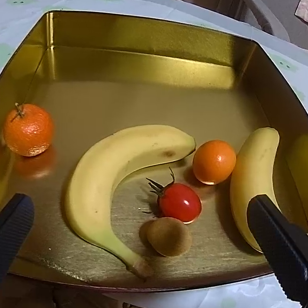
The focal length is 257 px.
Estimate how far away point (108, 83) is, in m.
0.276
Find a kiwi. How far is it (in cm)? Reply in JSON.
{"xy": [169, 236], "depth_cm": 15.2}
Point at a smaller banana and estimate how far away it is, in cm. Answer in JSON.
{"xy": [251, 176], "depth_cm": 18.3}
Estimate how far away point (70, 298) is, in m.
0.193
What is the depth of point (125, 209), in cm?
17.9
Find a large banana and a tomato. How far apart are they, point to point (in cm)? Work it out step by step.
Large banana: pixel (100, 184), depth ~ 16.2 cm
Tomato: pixel (180, 203), depth ~ 16.8 cm
Gap in the image plane ~ 5.5 cm
Depth gap = 16.8 - 16.2 = 0.6 cm
Straight-line distance = sqrt(gap in the image plane**2 + depth gap**2) = sqrt(5.5**2 + 0.6**2) = 5.5 cm
